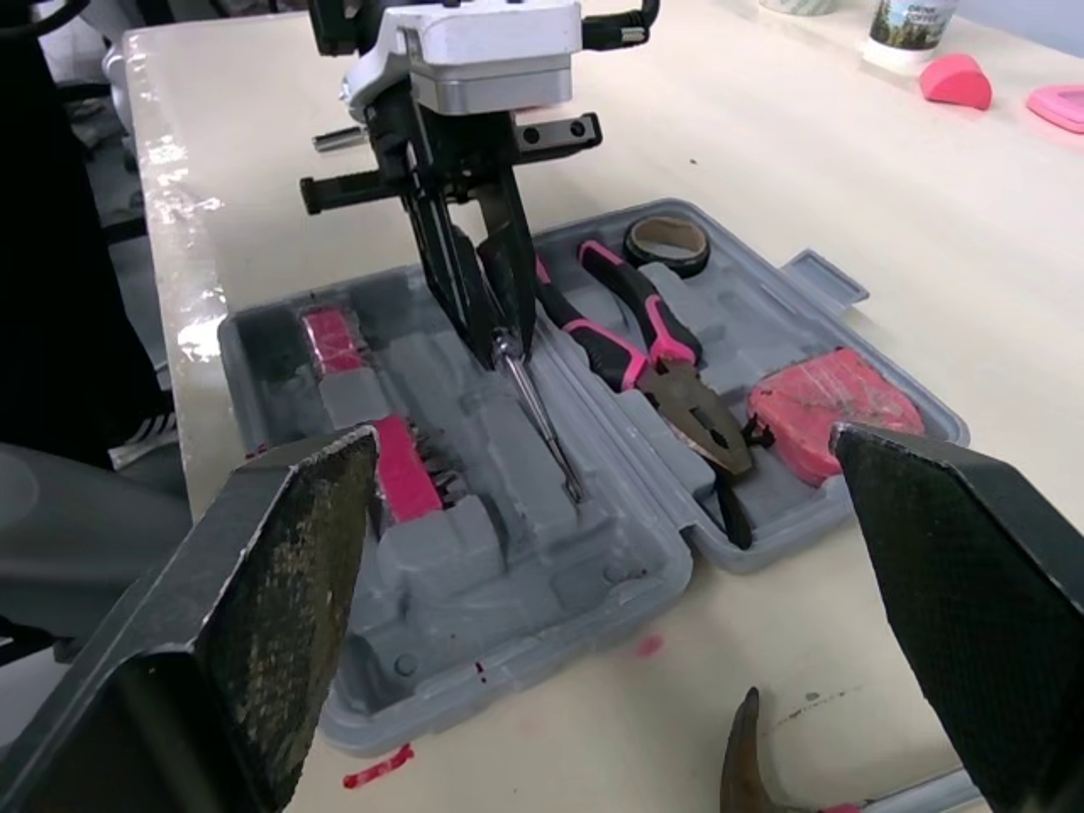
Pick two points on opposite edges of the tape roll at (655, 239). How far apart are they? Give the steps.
Physical size ≈ 4.2 cm
Edges: (627, 232), (709, 254)
Size in pixels = √((709 - 627)² + (254 - 232)²) = 85 px
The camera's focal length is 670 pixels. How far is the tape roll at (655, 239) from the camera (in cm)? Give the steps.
Distance = focal length × physical size / size in pixels = 670 × 4.2 / 85 = 33.1 cm
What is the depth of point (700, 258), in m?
0.330
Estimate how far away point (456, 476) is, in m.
0.239
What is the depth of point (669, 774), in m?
0.180
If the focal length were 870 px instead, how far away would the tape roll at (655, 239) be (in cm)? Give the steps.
Distance = focal length × physical size / size in pixels = 870 × 4.2 / 85 = 43.0 cm
